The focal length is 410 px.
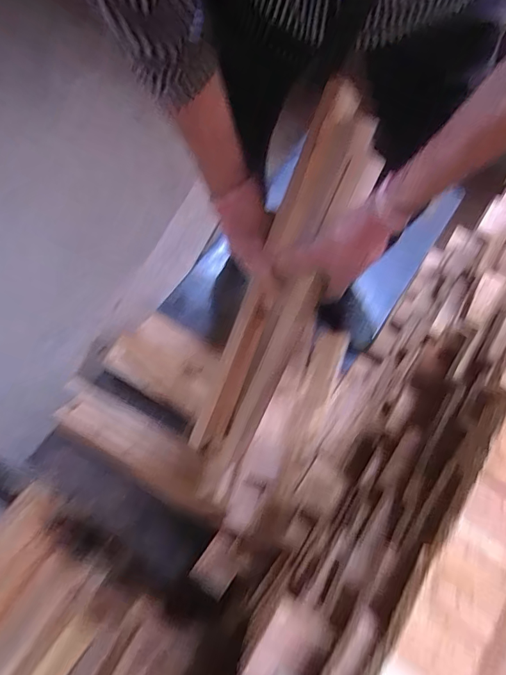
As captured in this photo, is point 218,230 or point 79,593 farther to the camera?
point 218,230

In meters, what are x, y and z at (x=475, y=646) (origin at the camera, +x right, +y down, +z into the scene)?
(0.145, 0.201, 0.269)

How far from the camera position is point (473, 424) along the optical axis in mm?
384

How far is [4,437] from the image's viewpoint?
5.089ft

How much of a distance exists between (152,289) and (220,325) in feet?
1.782

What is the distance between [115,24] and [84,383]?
0.778 metres

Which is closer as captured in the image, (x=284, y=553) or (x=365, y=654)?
(x=365, y=654)

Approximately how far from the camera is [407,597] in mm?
287

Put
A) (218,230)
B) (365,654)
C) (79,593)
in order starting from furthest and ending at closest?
(218,230), (79,593), (365,654)

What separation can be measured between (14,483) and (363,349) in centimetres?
126.3

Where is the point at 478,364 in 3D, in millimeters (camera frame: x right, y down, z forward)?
(240, 29, 439)

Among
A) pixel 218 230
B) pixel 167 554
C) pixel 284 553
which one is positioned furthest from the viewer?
pixel 218 230

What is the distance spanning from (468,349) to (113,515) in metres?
0.802

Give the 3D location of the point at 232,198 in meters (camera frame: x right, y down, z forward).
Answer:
(-0.025, -0.167, 0.496)

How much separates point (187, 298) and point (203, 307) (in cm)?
5.1

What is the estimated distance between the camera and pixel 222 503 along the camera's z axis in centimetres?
74.5

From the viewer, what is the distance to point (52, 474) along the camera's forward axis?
0.931 m

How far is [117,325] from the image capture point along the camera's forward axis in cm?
136.9

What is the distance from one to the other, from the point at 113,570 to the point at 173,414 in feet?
1.497

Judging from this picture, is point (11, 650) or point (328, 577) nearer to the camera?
point (328, 577)

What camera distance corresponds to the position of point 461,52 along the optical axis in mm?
534

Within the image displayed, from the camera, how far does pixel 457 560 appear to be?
0.948 feet

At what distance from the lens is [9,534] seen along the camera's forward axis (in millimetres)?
1196
